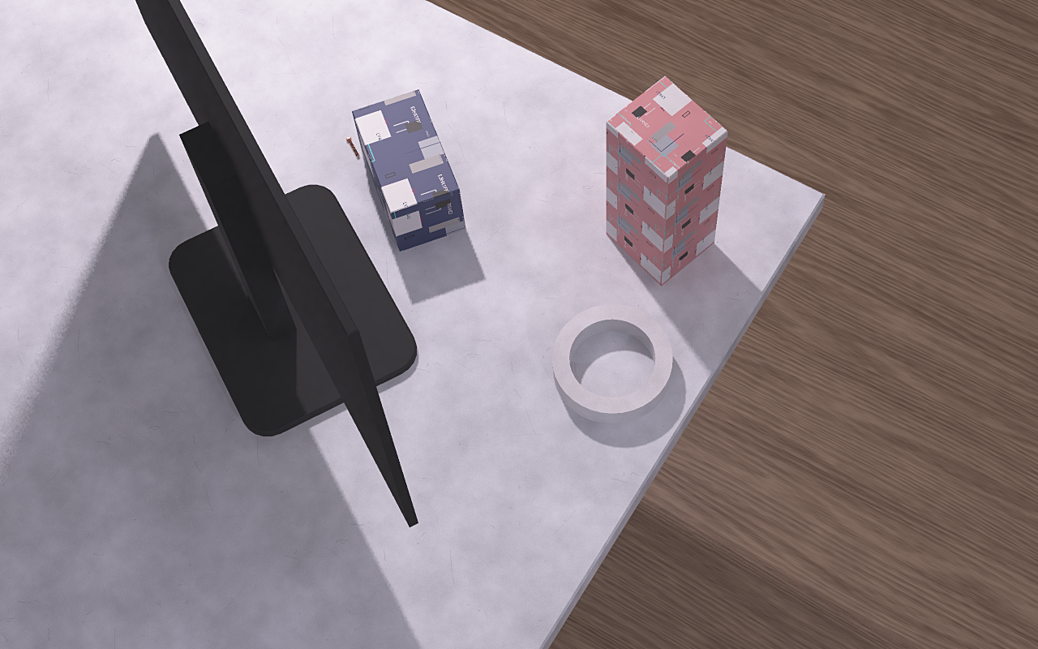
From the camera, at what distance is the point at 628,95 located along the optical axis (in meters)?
2.461

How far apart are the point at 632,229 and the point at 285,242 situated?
1.441 feet

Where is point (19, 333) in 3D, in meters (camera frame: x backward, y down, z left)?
(-1.504, 0.009, 0.461)

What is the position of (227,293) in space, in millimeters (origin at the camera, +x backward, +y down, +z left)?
(-1501, -29, 269)

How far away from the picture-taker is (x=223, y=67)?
1.625m

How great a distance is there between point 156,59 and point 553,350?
52.4 cm

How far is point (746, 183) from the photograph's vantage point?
1.537m

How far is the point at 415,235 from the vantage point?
4.942 feet

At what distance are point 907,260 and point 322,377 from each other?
1.133m

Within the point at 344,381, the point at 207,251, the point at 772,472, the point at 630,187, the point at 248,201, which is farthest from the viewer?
the point at 772,472

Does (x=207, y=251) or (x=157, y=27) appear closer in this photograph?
(x=157, y=27)

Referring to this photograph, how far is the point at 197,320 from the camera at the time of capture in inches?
58.65

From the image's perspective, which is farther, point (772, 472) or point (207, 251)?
point (772, 472)

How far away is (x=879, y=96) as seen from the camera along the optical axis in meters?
2.439

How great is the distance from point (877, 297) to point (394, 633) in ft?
3.770

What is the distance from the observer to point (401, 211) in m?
1.461

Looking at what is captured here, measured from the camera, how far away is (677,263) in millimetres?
1479

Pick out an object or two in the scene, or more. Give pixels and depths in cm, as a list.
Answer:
- box (409,169): 147.5 cm
